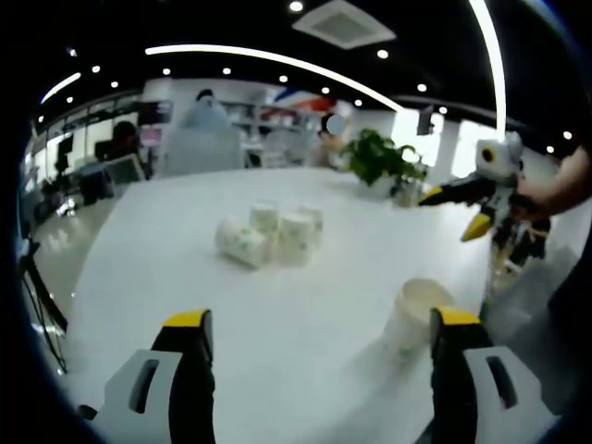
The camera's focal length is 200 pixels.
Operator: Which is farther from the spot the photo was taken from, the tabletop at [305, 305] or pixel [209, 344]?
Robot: tabletop at [305, 305]
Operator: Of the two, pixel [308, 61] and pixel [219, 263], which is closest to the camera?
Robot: pixel [219, 263]
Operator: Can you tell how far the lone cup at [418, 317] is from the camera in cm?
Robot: 15.3
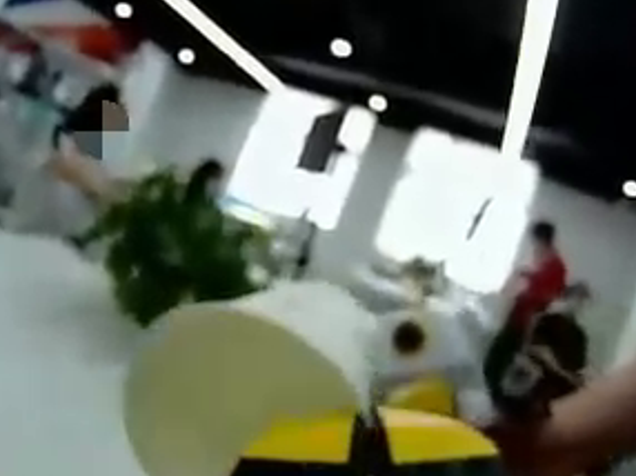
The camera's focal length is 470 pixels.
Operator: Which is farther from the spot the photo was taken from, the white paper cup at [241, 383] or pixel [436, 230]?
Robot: pixel [436, 230]
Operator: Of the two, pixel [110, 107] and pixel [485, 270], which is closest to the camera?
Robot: pixel [110, 107]
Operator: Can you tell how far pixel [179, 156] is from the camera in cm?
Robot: 619.9
